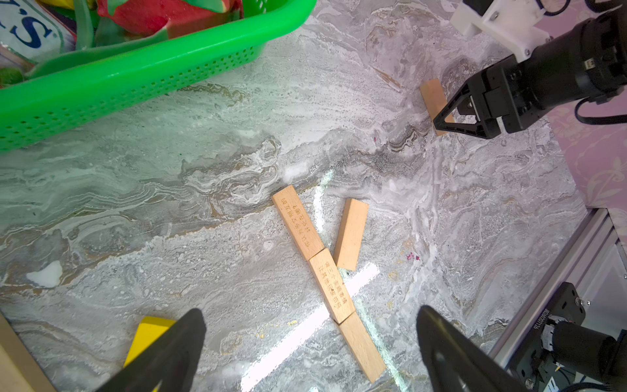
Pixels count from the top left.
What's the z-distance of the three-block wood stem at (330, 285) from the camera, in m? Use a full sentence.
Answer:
The z-distance from the camera to the three-block wood stem at (330, 285) is 0.239 meters.
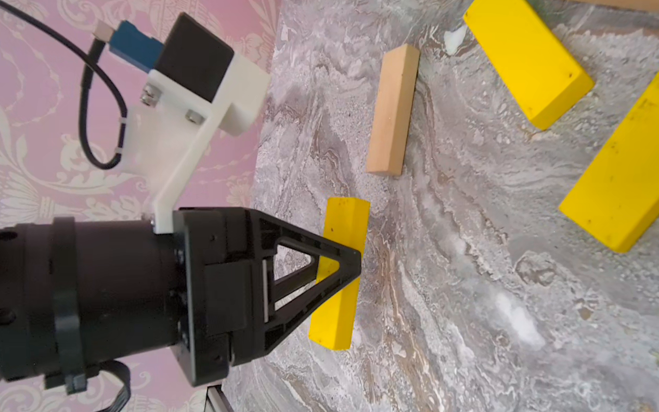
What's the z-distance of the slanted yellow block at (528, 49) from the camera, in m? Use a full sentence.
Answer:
The z-distance from the camera to the slanted yellow block at (528, 49) is 0.172 meters.
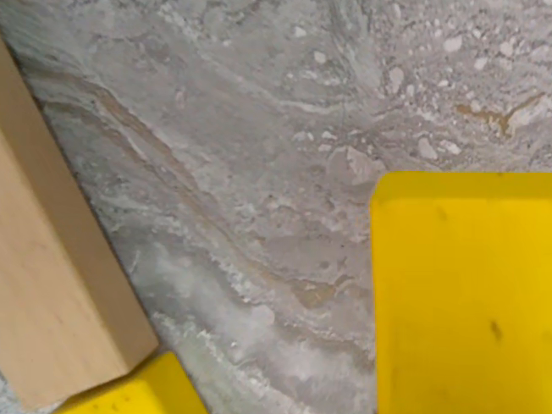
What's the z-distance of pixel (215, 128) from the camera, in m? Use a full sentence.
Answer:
The z-distance from the camera to pixel (215, 128) is 0.150 meters.
